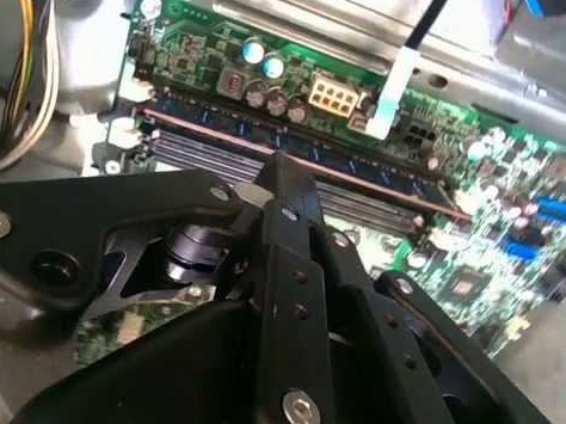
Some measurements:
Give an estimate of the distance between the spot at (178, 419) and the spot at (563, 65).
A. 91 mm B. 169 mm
B
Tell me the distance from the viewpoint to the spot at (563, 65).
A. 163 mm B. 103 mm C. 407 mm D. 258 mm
A
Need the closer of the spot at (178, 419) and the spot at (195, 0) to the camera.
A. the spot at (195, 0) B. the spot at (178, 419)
B
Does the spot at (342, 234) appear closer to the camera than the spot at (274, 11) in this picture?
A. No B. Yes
B
